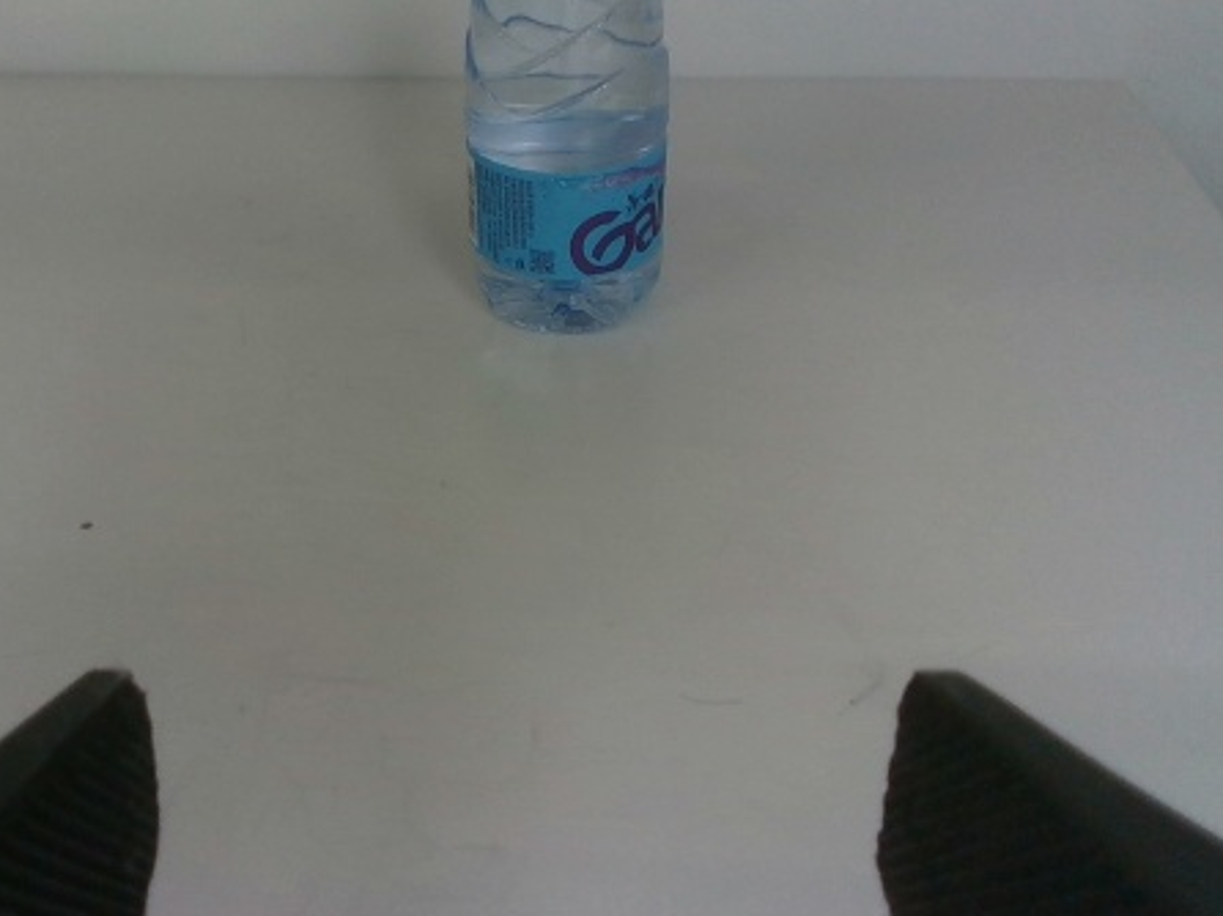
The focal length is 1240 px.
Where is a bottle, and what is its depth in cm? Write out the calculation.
Location: (563, 50)
Edges: (467, 130), (664, 130)
Span in the image = 664 - 467 = 197 px
Actual span: about 6.4 cm
Distance = focal length * actual span / span in the image = 1240 * 6.4 / 197 = 40.3 cm
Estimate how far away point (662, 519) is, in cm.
34.8
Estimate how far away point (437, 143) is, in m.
0.56
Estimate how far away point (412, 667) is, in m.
0.31
